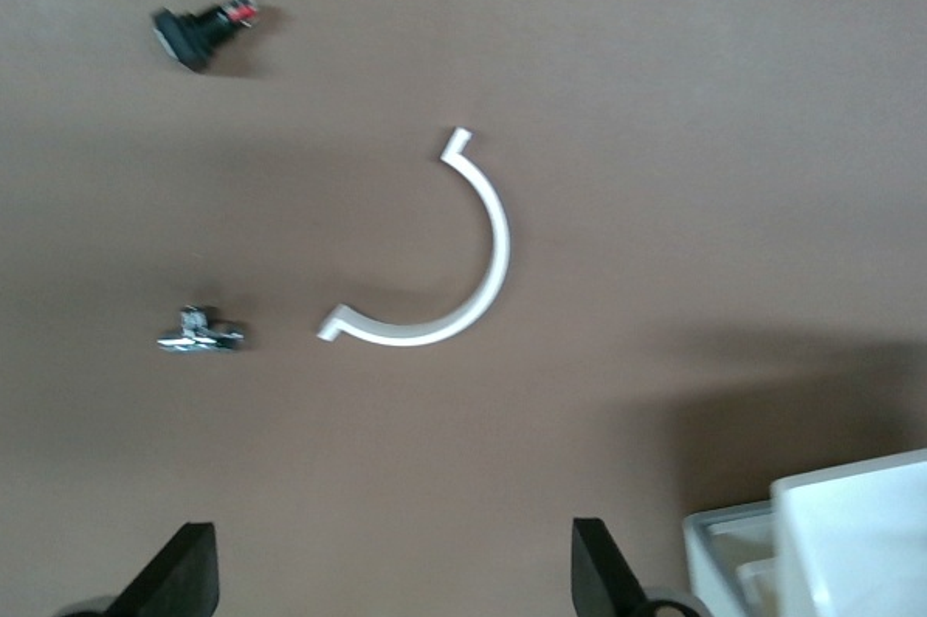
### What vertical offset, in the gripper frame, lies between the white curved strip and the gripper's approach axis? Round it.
up 2 centimeters

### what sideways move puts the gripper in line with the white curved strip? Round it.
left 6 centimeters

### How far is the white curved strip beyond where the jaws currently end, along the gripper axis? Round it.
32 centimeters

